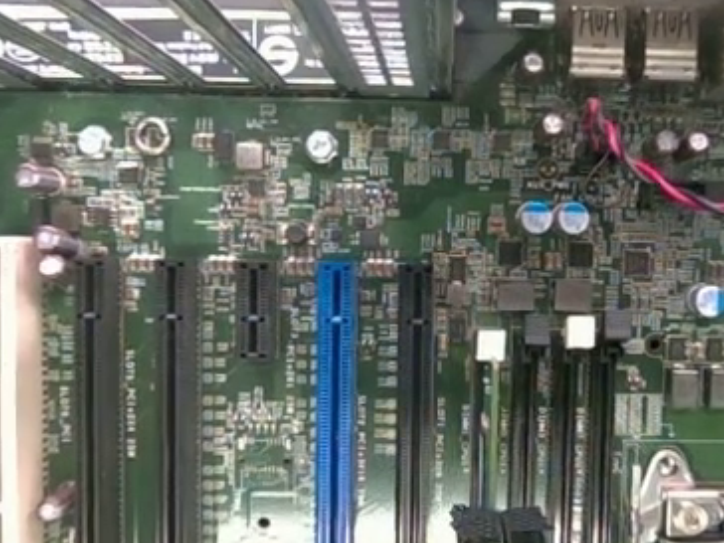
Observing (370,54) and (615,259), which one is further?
(615,259)

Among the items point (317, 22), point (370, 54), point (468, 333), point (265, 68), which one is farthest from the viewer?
point (468, 333)

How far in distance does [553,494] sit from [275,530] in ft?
0.24

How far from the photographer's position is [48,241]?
20.3cm

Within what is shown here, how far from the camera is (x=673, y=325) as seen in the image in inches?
7.86

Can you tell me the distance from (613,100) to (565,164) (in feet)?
0.07

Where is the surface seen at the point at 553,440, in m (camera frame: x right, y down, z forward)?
(0.051, 0.045, 0.202)

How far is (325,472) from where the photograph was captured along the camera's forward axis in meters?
0.20

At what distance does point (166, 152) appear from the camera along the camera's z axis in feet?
0.70

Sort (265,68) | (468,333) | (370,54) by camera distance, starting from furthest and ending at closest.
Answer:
1. (468,333)
2. (265,68)
3. (370,54)

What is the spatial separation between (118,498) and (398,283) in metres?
0.09

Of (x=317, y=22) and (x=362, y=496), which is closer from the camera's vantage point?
(x=317, y=22)

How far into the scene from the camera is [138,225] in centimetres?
21.3

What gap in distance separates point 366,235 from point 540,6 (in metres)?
0.07

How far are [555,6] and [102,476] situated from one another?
0.535 feet

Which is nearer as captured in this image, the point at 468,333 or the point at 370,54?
the point at 370,54

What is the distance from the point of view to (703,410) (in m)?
0.20

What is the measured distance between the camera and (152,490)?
0.21 meters

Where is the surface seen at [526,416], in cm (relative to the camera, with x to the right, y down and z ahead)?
(4.3, 3.8, 20.2)

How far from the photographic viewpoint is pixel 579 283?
0.20 metres

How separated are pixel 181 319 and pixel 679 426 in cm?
13.3

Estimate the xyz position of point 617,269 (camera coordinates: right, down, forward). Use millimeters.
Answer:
(68, -1, 201)

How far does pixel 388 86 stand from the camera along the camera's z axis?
19.4 centimetres
